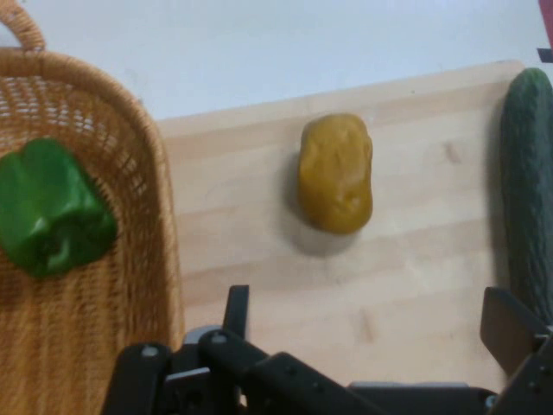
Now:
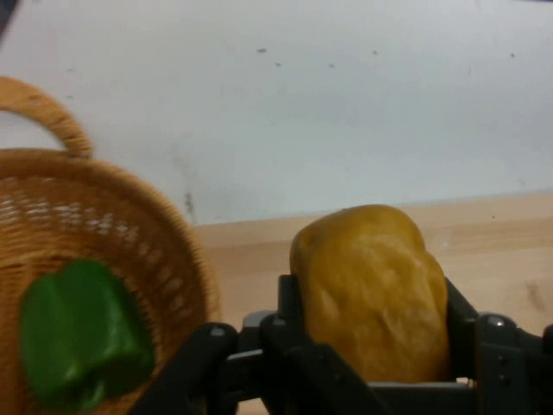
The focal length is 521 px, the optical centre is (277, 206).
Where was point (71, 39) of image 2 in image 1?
out of view
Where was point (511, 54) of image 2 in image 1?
out of view
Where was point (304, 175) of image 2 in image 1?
[244, 74]
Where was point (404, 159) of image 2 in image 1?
[334, 53]
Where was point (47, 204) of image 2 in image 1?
[6, 105]
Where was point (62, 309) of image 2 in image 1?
[26, 176]
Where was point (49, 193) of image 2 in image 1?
[7, 94]
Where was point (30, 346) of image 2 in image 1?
[1, 207]
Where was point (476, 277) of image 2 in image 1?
[399, 142]
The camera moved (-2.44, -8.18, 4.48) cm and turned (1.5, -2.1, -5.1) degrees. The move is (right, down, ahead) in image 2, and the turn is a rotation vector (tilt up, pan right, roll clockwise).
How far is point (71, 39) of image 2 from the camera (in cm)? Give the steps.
In image 1: out of view, so can't triangulate
Depth by eye ≈ 50.8 cm
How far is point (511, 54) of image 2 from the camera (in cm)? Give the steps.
In image 1: out of view, so can't triangulate
Depth by eye ≈ 49.0 cm
